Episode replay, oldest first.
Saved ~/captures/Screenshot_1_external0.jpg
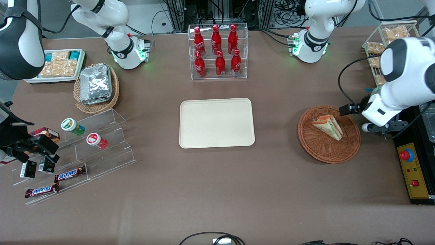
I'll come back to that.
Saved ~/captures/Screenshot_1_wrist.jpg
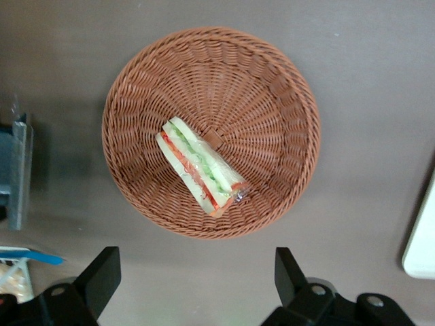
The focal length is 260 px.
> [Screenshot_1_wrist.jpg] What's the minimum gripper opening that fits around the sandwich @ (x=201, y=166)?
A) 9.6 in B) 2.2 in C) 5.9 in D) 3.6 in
B) 2.2 in
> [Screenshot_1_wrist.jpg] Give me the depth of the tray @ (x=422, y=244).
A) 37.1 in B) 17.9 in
B) 17.9 in
